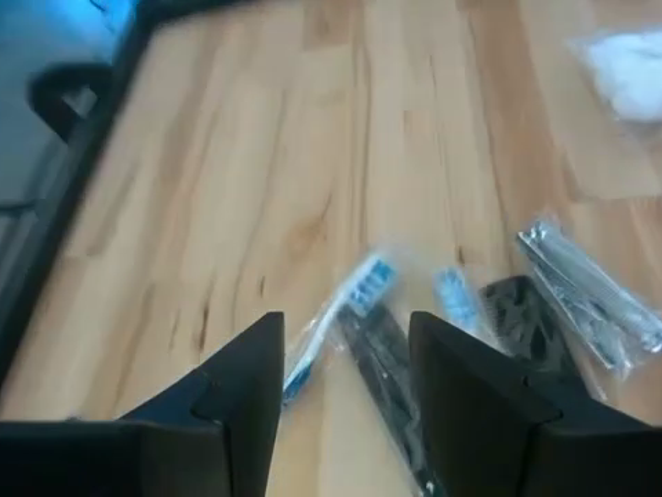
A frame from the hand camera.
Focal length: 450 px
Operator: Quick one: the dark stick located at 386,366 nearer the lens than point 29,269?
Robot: yes
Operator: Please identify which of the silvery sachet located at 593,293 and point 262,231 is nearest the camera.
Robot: the silvery sachet located at 593,293
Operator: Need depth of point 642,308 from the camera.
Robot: 20.3 cm
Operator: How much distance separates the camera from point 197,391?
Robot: 6.4 cm
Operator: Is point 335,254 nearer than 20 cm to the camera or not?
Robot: no
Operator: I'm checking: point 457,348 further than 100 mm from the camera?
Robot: no
